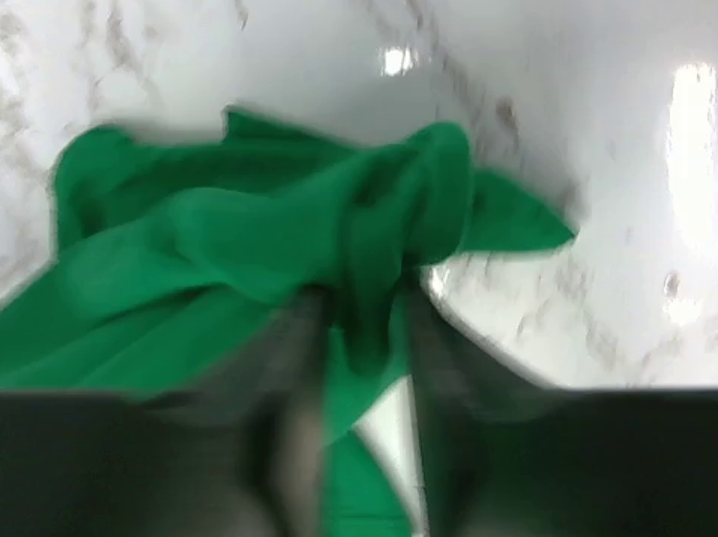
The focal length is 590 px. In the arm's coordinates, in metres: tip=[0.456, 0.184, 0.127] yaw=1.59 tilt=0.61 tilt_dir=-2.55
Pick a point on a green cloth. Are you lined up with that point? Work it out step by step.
Green cloth: pixel (403, 206)
Where the gripper would land, going straight down: (365, 285)
Gap right in the picture ~ 0.005 m
Gap up in the picture ~ 0.017 m
Picture right, in the arm's axes = (cos(yaw), sin(yaw)) = (cos(1.59), sin(1.59)) = (-0.019, 1.000)
Picture up, in the arm's axes = (-sin(yaw), cos(yaw)) = (-1.000, -0.019)
Move = gap right * picture right + gap up * picture up = 0.005 * (-0.019, 1.000) + 0.017 * (-1.000, -0.019) = (-0.017, 0.005) m
New position = tip + move = (0.456, 0.184) + (-0.017, 0.005) = (0.439, 0.189) m
Distance to move = sqrt((-0.017)**2 + 0.005**2) = 0.018 m
Lined up (within 0.02 m)? 0.018 < 0.02, so yes
